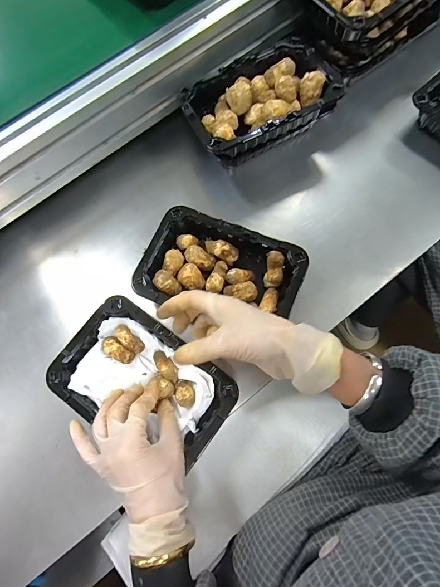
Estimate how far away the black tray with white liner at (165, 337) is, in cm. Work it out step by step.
Edge pixels: (74, 335), (210, 440)
Real size: about 19.1 cm
Size in pixels = sqrt((210 - 74)^2 + (440 - 335)^2) = 172 px
Focal length: about 330 px
Distance = focal length * real size / size in pixels = 330 * 19.1 / 172 = 36.6 cm
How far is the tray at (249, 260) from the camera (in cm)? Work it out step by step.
Edge pixels: (148, 245), (295, 298)
Real size: about 19.3 cm
Size in pixels = sqrt((295 - 148)^2 + (298 - 245)^2) = 156 px
Distance = focal length * real size / size in pixels = 330 * 19.3 / 156 = 40.8 cm
